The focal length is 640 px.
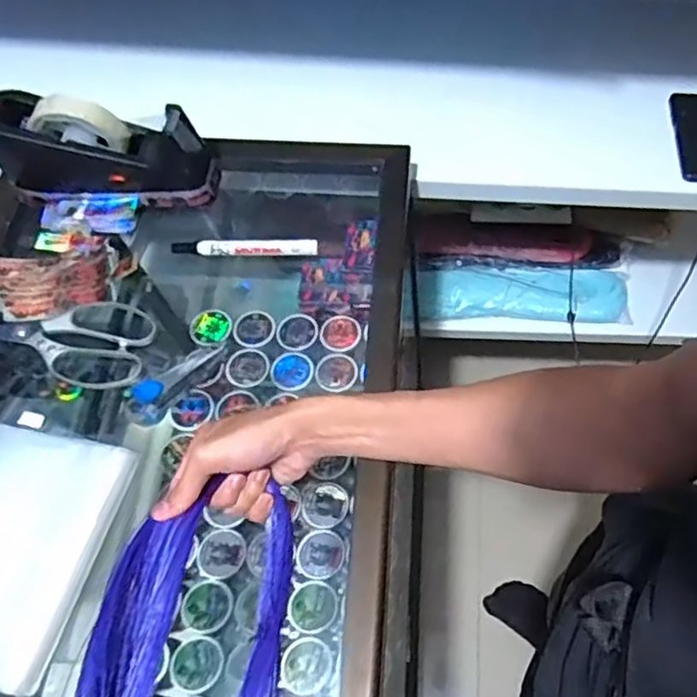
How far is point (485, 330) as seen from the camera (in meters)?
1.16

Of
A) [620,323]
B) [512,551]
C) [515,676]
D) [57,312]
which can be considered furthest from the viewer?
[512,551]

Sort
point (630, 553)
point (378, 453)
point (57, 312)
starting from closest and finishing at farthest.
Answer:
point (630, 553)
point (378, 453)
point (57, 312)

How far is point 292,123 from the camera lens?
0.99 m

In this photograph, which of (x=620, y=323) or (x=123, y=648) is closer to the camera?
(x=123, y=648)

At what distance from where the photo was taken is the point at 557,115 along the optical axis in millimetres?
893

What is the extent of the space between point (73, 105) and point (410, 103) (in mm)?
447

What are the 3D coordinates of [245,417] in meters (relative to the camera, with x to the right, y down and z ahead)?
(-0.070, 0.051, 0.492)

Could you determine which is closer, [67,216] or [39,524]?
[39,524]

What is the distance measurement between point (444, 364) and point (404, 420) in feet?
4.01

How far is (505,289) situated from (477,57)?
435 mm

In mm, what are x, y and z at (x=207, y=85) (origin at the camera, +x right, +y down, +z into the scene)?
(-190, -377, 961)

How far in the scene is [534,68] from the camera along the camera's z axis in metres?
1.15

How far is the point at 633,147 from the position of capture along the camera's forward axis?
2.945 ft

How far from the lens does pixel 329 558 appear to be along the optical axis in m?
0.75

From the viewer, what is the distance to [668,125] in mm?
851

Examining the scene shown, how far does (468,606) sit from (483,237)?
4.638ft

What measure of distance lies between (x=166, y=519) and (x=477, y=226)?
842 mm

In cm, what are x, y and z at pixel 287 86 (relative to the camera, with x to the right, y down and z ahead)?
(-7.8, -37.7, 94.4)

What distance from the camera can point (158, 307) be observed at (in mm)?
1085

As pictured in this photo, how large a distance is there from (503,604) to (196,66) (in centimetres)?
114.9

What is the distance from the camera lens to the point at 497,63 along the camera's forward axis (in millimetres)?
1154
